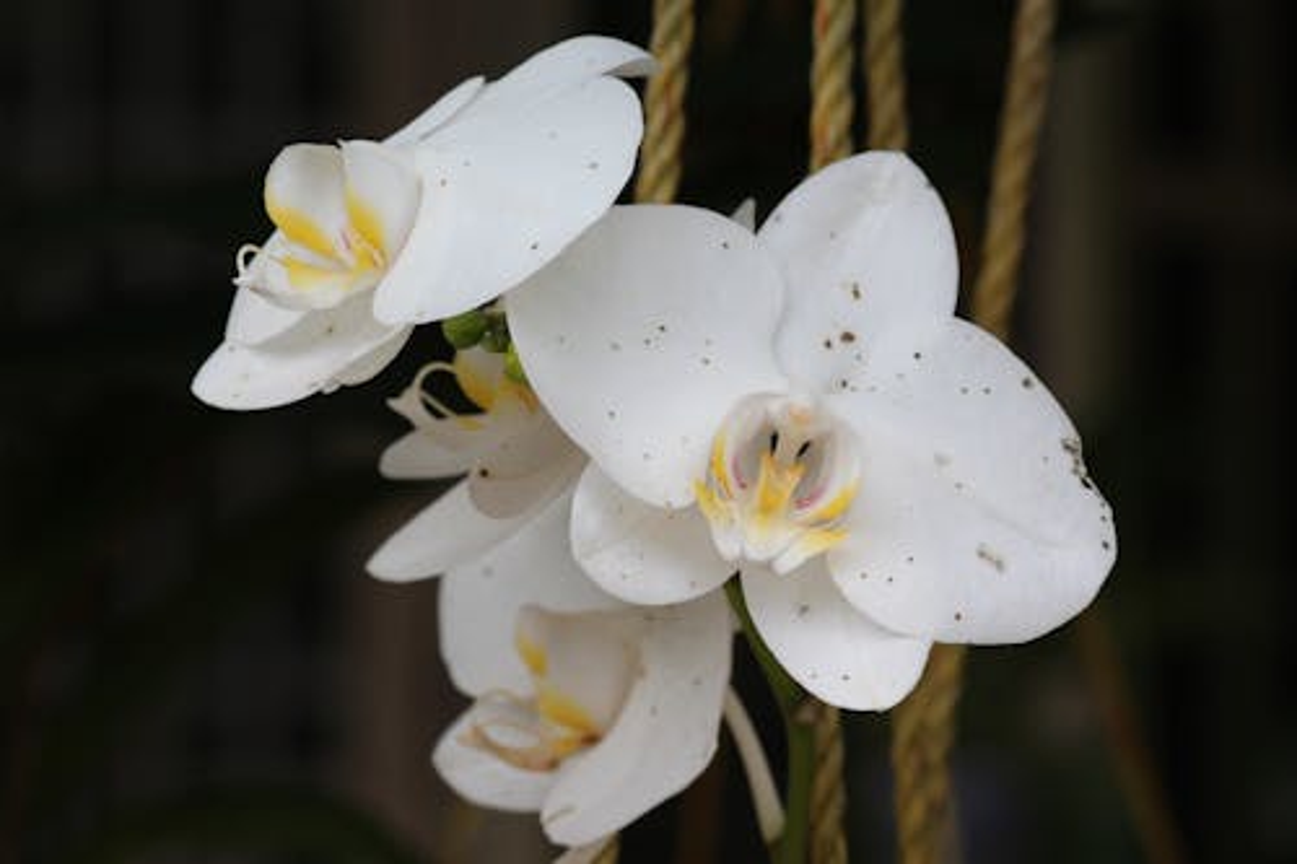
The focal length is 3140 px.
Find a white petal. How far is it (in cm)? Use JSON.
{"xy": [968, 499], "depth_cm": 46.1}
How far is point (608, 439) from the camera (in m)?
0.457
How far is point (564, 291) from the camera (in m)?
0.459
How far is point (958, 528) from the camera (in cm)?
46.1
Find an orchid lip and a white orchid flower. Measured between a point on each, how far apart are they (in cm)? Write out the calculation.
Orchid lip: at (779, 481), depth ≈ 45.4 cm
White orchid flower: at (813, 429), depth ≈ 46.1 cm
Offset in the image plane ≈ 0.9 cm
Depth offset = 46.1 − 45.4 = 0.7 cm
Distance = √(offset in the image plane² + depth offset²) = √(0.9² + 0.7²) = 1.1 cm
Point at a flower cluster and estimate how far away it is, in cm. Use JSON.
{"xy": [662, 426], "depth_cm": 46.0}
